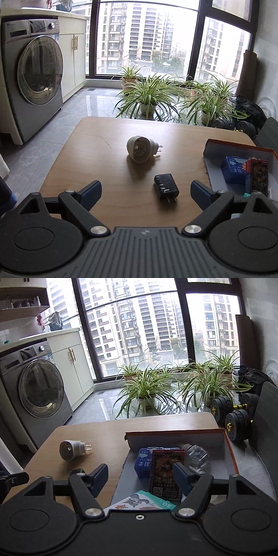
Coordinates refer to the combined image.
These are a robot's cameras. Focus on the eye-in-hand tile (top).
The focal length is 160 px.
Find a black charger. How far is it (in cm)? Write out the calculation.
Pixel: (166, 186)
Endpoints: (156, 191), (176, 184)
Size in the image = sqrt((176 - 156)^2 + (191 - 184)^2) = 21 px
Actual size ≈ 3.7 cm
Depth = focal length * actual size / size in the image = 160 * 3.7 / 21 = 28.2 cm
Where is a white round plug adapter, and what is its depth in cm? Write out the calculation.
Pixel: (140, 149)
Endpoints: (129, 156), (152, 139)
Size in the image = sqrt((152 - 129)^2 + (156 - 139)^2) = 29 px
Actual size ≈ 5.8 cm
Depth = focal length * actual size / size in the image = 160 * 5.8 / 29 = 32.0 cm
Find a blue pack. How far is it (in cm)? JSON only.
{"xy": [233, 171], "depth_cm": 29.4}
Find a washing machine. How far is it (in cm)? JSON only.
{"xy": [34, 85], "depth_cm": 77.9}
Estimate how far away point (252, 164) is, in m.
0.279
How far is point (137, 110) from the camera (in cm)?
130.6
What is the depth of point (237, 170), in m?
0.296
